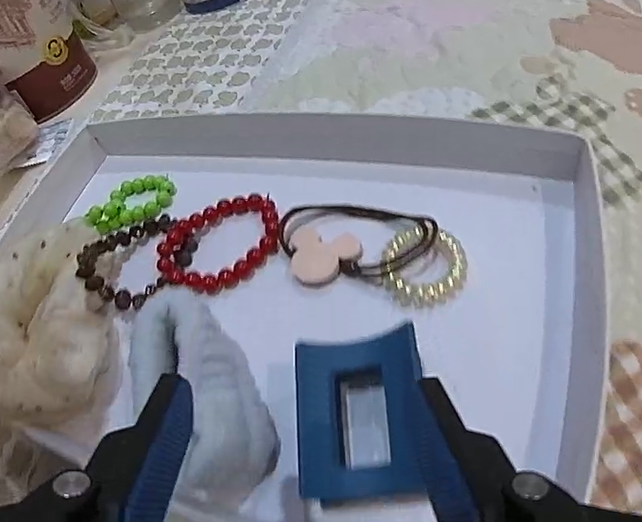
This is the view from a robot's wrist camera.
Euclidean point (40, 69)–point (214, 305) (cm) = 34
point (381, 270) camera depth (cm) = 23
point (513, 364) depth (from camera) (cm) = 20
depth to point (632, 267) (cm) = 21
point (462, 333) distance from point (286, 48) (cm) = 29
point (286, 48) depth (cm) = 39
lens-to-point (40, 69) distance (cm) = 40
